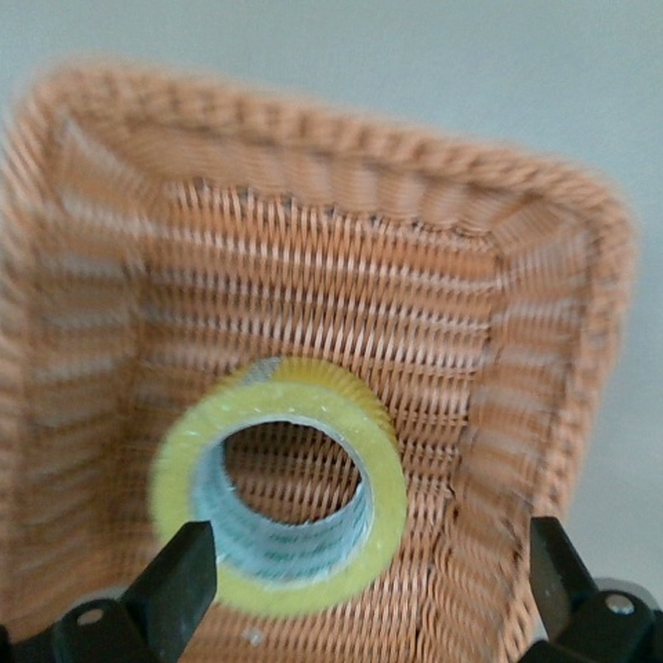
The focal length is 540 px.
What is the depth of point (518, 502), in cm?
23.4
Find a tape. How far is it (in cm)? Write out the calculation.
Pixel: (281, 569)
Edge pixels: (206, 396), (369, 582)
Size in the image = sqrt((369 - 206)**2 + (582 - 396)**2) = 247 px
Real size ~ 10.4 cm
Depth = focal length * real size / size in the image = 540 * 10.4 / 247 = 22.7 cm
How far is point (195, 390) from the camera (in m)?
0.256
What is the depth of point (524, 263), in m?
0.241
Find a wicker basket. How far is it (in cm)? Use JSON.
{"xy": [194, 227], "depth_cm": 24.3}
